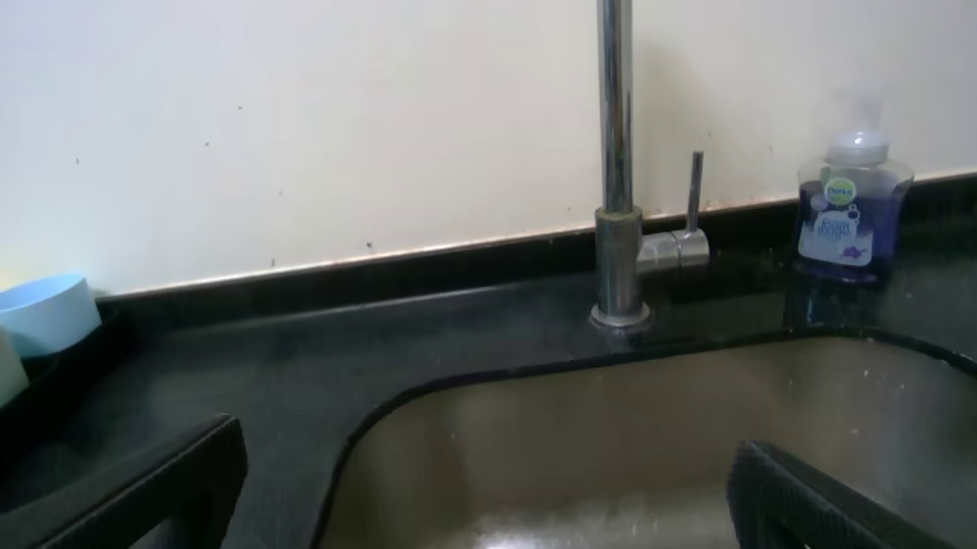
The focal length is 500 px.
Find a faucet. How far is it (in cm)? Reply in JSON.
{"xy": [632, 253], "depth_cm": 40.3}
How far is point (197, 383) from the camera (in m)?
0.438
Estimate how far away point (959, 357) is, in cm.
33.8
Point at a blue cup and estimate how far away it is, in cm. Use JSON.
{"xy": [49, 313], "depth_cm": 43.0}
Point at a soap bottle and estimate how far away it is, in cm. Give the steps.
Position in the image: (857, 183)
Edges: (830, 278), (874, 102)
Apparent size = sqrt((874 - 830)**2 + (278 - 102)**2) = 181 px
Physical size ~ 15.3 cm
Distance from the camera = focal length * physical size / apparent size = 500 * 15.3 / 181 = 42.3 cm
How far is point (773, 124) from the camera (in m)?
0.471
